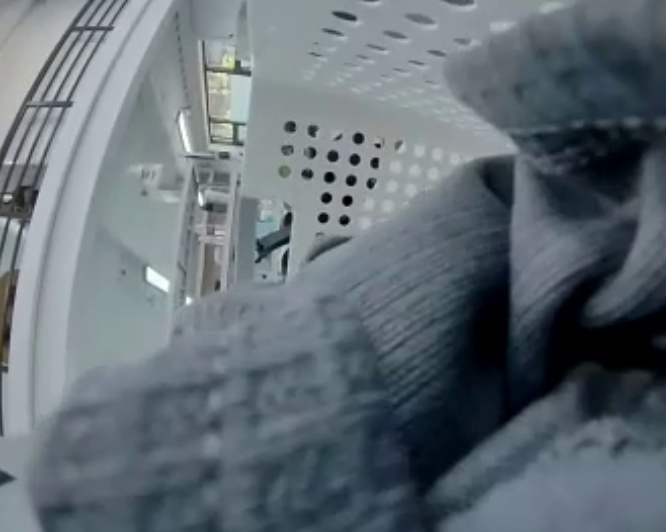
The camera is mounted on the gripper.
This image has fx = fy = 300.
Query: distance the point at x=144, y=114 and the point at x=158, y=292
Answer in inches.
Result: The distance is about 104.1 in.
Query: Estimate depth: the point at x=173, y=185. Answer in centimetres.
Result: About 268.6 cm from the camera.
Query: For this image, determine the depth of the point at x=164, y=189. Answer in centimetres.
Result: Maybe 265.5 cm.
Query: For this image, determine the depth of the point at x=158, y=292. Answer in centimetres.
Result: I'd say 454.1 cm.
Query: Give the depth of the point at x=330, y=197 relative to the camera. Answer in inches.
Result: About 8.9 in.
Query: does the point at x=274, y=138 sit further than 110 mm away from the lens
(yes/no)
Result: Yes.
